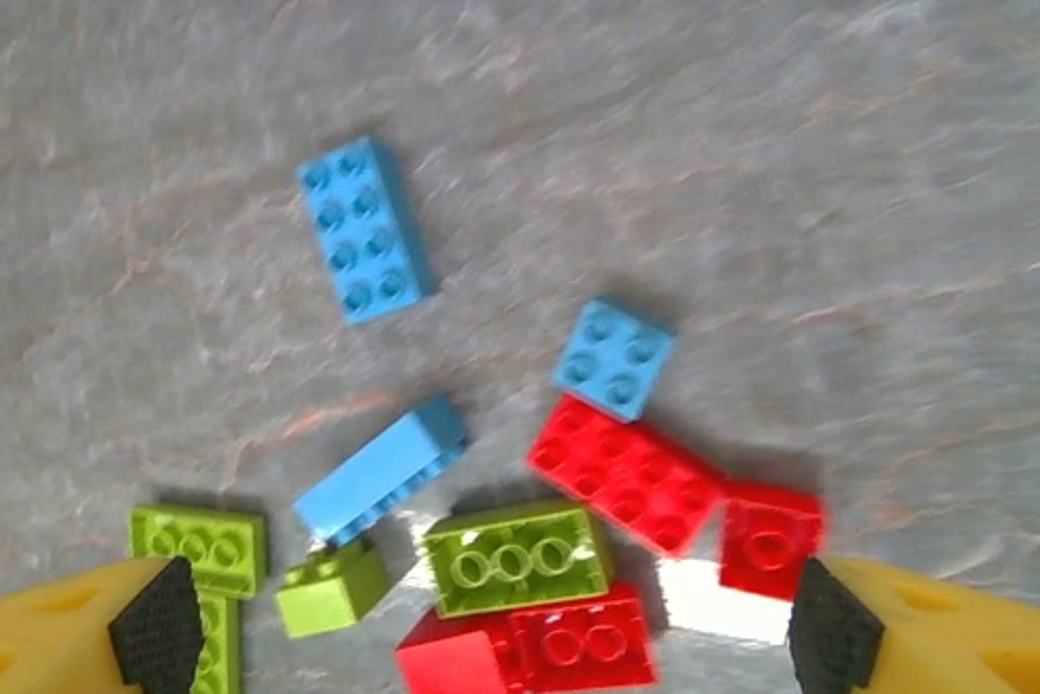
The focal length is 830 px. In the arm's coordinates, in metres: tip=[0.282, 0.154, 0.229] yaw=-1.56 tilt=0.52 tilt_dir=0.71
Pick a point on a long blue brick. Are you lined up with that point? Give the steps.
Long blue brick: pixel (364, 228)
Where the gripper would land: (698, 344)
Gap right in the picture: about -0.121 m
Gap up in the picture: about 0.040 m
Picture right, in the arm's axes = (cos(yaw), sin(yaw)) = (cos(-1.56), sin(-1.56)) = (0.011, -1.000)
Picture up, in the arm's axes = (-sin(yaw), cos(yaw)) = (1.000, 0.011)
Move = gap right * picture right + gap up * picture up = -0.121 * (0.011, -1.000) + 0.040 * (1.000, 0.011) = (0.039, 0.121) m
New position = tip + move = (0.282, 0.154) + (0.039, 0.121) = (0.321, 0.275) m
Distance to move = sqrt(0.039^2 + 0.121^2) = 0.127 m
Lined up (within 0.02 m)? 0.127 >= 0.02, so no
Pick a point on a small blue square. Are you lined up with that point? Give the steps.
Small blue square: pixel (613, 358)
Where the gripper would land: (698, 344)
Gap right in the picture: about -0.027 m
Gap up in the picture: about -0.004 m
Picture right, in the arm's axes = (cos(yaw), sin(yaw)) = (cos(-1.56), sin(-1.56)) = (0.011, -1.000)
Picture up, in the arm's axes = (-sin(yaw), cos(yaw)) = (1.000, 0.011)
Move = gap right * picture right + gap up * picture up = -0.027 * (0.011, -1.000) + (-0.004) * (1.000, 0.011) = (-0.004, 0.027) m
New position = tip + move = (0.282, 0.154) + (-0.004, 0.027) = (0.278, 0.181) m
Distance to move = sqrt((-0.004)^2 + 0.027^2) = 0.027 m
Lined up (within 0.02 m)? 0.027 >= 0.02, so no
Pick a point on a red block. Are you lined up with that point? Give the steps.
Red block: pixel (628, 471)
Where the gripper would land: (698, 344)
Gap right in the picture: about -0.021 m
Gap up in the picture: about -0.043 m
Picture right, in the arm's axes = (cos(yaw), sin(yaw)) = (cos(-1.56), sin(-1.56)) = (0.011, -1.000)
Picture up, in the arm's axes = (-sin(yaw), cos(yaw)) = (1.000, 0.011)
Move = gap right * picture right + gap up * picture up = -0.021 * (0.011, -1.000) + (-0.043) * (1.000, 0.011) = (-0.043, 0.021) m
New position = tip + move = (0.282, 0.154) + (-0.043, 0.021) = (0.239, 0.175) m
Distance to move = sqrt((-0.043)^2 + 0.021^2) = 0.048 m
Lined up (within 0.02 m)? 0.048 >= 0.02, so no
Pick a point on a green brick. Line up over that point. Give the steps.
Green brick: pixel (517, 558)
Where the gripper would land: (698, 344)
Gap right in the picture: about -0.063 m
Gap up in the picture: about -0.081 m
Picture right, in the arm's axes = (cos(yaw), sin(yaw)) = (cos(-1.56), sin(-1.56)) = (0.011, -1.000)
Picture up, in the arm's axes = (-sin(yaw), cos(yaw)) = (1.000, 0.011)
Move = gap right * picture right + gap up * picture up = -0.063 * (0.011, -1.000) + (-0.081) * (1.000, 0.011) = (-0.082, 0.062) m
New position = tip + move = (0.282, 0.154) + (-0.082, 0.062) = (0.200, 0.216) m
Distance to move = sqrt((-0.082)^2 + 0.062^2) = 0.103 m
Lined up before the move (within 0.02 m)? 0.103 >= 0.02, so no
